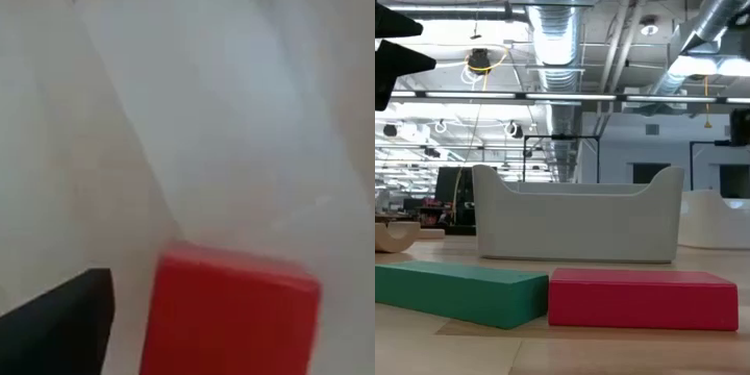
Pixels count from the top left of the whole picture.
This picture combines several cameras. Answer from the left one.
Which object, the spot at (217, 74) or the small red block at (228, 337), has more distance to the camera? spot at (217, 74)
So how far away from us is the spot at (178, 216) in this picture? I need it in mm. 123
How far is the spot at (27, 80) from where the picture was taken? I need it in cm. 12.5
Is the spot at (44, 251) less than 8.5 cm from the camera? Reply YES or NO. NO
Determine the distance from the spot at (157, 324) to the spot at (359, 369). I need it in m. 0.061
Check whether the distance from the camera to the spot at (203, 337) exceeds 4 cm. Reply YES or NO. YES
